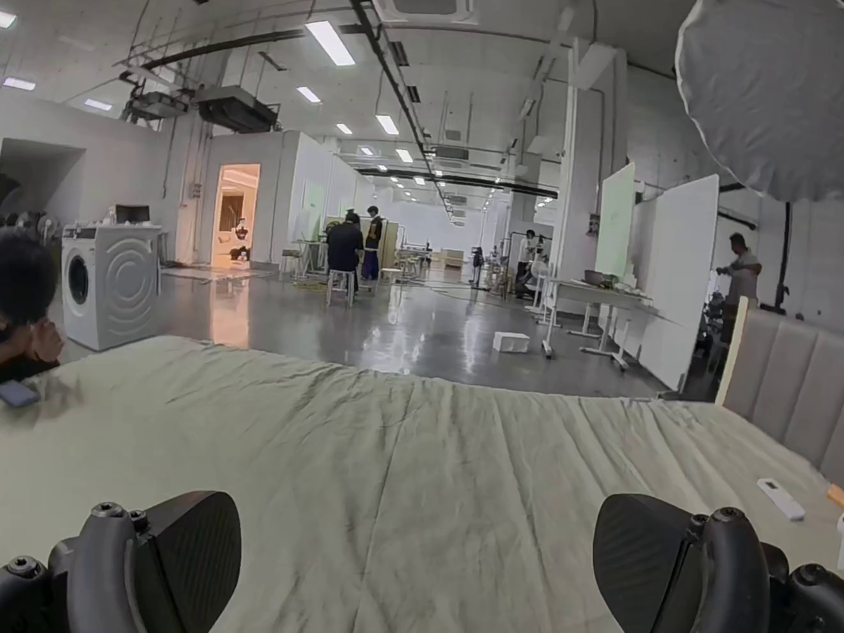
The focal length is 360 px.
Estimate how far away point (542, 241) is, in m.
6.908
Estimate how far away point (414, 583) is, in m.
0.340
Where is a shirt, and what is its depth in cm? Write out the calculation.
Location: (344, 239)
Endpoints: (345, 221), (345, 271)
Apparent size = 271 - 221 = 50 px
Actual size ≈ 60.2 cm
Depth = focal length × actual size / apparent size = 360 × 60.2 / 50 = 433.4 cm
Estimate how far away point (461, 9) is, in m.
2.586
